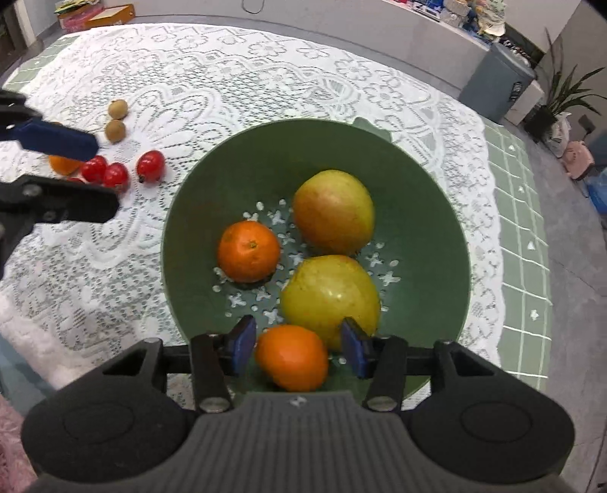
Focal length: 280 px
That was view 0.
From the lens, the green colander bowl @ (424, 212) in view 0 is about 199 mm away.
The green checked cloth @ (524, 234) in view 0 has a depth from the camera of 297 mm.
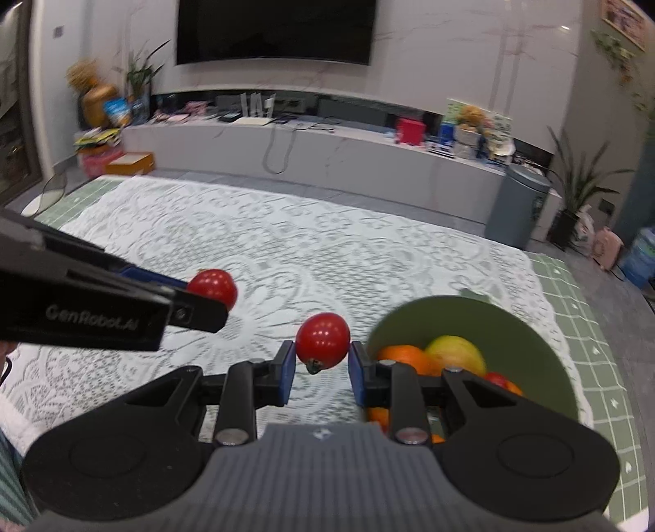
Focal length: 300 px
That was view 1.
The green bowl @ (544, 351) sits 221 mm from the camera.
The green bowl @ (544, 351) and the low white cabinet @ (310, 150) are 1482 mm apart.
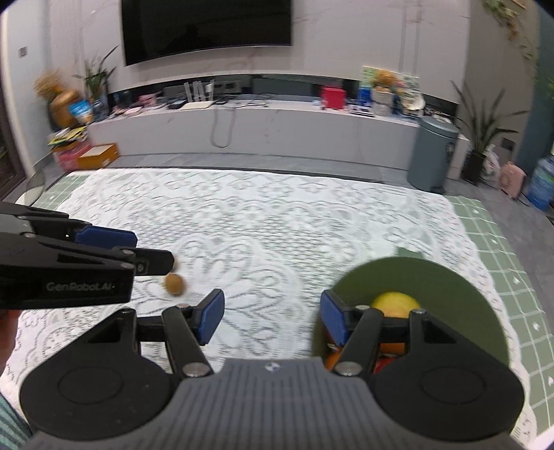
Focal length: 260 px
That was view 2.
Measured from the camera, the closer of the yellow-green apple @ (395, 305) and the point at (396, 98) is the yellow-green apple @ (395, 305).
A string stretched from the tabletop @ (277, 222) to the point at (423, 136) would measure 1211 mm.
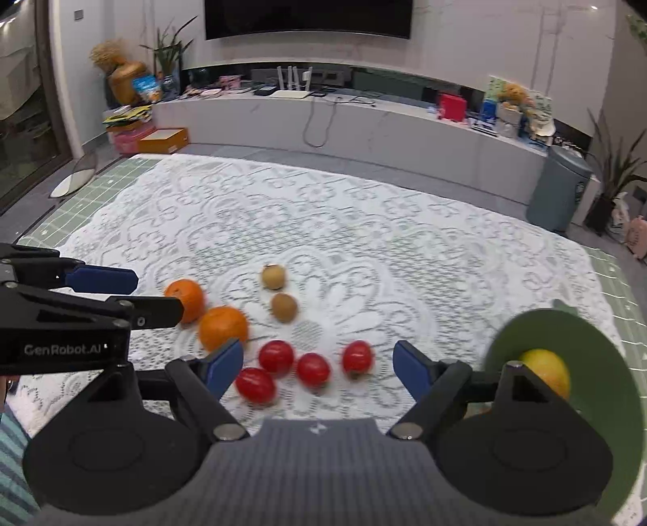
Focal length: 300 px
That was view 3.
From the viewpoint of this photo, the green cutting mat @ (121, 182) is 523 mm away.
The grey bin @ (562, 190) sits 990 mm from the camera.
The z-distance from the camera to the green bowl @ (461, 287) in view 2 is 212 mm.
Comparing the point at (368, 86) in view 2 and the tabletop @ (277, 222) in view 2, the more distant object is the point at (368, 86) in view 2.
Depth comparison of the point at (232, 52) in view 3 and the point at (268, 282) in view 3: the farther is the point at (232, 52) in view 3.
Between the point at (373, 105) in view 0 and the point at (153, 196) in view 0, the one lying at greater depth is the point at (373, 105) in view 0.
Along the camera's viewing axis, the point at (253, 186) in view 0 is 219 mm out.
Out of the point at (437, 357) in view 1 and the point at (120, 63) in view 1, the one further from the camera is the point at (120, 63) in view 1.
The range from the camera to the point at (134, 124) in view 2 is 1518 mm.
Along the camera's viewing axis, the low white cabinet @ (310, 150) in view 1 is 1493 mm out.
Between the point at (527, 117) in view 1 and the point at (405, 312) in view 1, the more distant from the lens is the point at (527, 117) in view 1.
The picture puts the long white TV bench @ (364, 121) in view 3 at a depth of 1353 mm.
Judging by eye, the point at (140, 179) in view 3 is 524 mm from the camera.
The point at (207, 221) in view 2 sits 415 mm from the camera.
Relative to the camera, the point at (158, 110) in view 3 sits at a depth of 1609 mm.
